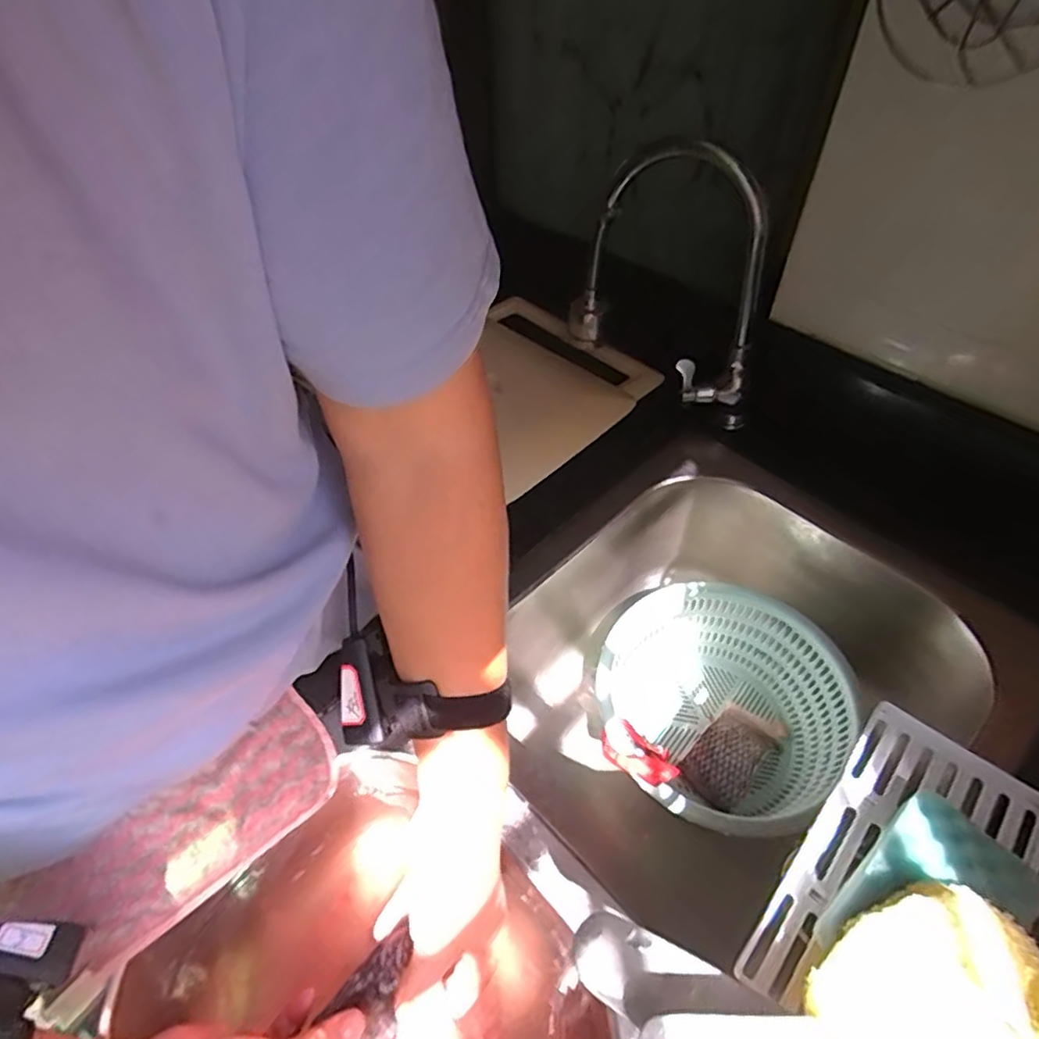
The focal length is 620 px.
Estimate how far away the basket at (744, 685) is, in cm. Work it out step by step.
Edge pixels: (590, 712), (859, 712)
True size ≈ 28.6 cm
Apparent size = 859 − 590 = 269 px
Distance from the camera = focal length × true size / apparent size = 620 × 28.6 / 269 = 65.9 cm
